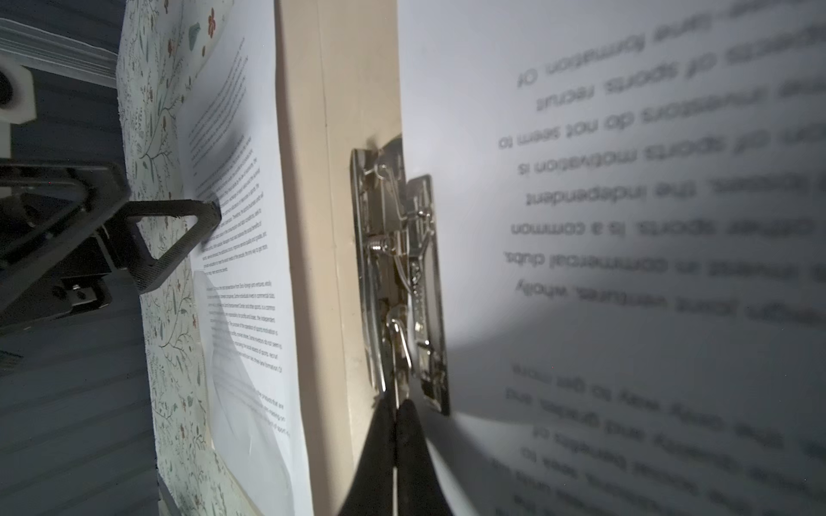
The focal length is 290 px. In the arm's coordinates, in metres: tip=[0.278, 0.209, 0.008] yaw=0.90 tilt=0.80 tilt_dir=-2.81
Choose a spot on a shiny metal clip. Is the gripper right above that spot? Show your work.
Shiny metal clip: at (392, 250)
Where the gripper would land: (410, 405)
Error right in the image ~ -0.005 m
Error up in the image ~ 0.051 m
Image right, in the arm's axes = (cos(yaw), sin(yaw)) = (cos(0.90), sin(0.90)) = (0.622, 0.783)
Image up, in the arm's axes = (-sin(yaw), cos(yaw)) = (-0.783, 0.622)
Move = error right * image right + error up * image up = -0.005 * (0.622, 0.783) + 0.051 * (-0.783, 0.622) = (-0.043, 0.028) m
Goal = tip + move = (0.278, 0.209) + (-0.043, 0.028) = (0.235, 0.237) m
Distance to move = sqrt((-0.043)**2 + 0.028**2) = 0.051 m
Lined up (within 0.02 m)? 0.051 >= 0.02, so no
